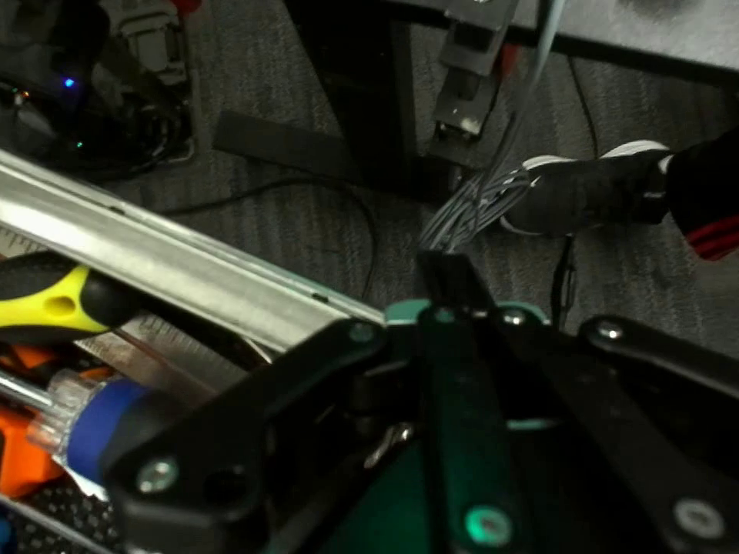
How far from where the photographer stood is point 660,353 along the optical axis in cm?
10.8

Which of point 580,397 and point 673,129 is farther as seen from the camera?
point 673,129

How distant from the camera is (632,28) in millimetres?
244

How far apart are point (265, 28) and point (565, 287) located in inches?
31.35

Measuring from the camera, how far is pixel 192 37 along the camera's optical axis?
1196 millimetres

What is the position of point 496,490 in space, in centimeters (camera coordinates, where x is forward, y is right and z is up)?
(7.2, 1.6, -2.7)

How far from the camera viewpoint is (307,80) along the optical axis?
44.91 inches

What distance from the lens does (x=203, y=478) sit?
8.0 centimetres

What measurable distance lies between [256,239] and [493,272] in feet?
1.557

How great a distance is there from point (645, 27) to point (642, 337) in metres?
0.188

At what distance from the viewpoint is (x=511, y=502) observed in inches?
2.77

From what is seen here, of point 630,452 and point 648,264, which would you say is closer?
point 630,452

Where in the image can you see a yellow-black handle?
[22, 301]

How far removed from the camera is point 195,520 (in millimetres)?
74

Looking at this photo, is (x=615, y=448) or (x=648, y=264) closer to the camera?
(x=615, y=448)

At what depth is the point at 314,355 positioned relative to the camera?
0.110 metres

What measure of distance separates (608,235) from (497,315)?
101.7 cm

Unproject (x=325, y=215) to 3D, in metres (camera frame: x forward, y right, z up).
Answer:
(1.127, -0.089, 0.122)
